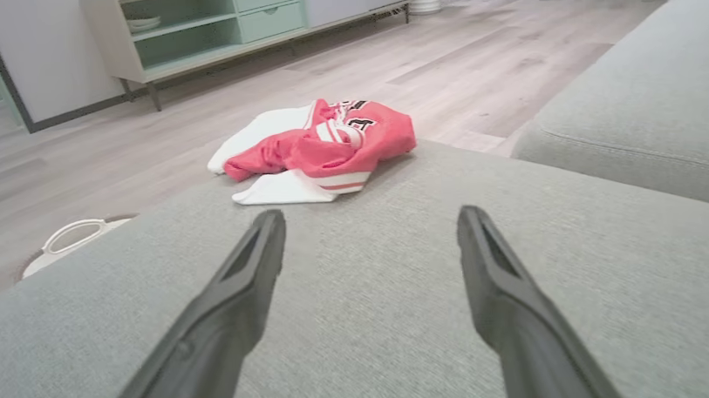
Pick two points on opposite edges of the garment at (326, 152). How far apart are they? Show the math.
True span ≈ 19.1 cm
Edges: (248, 204), (393, 109)
Span in the image = √((393 − 248)² + (204 − 109)²) = 173 px
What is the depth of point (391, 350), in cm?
24.5
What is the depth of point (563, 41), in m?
2.25
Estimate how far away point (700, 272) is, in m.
0.26
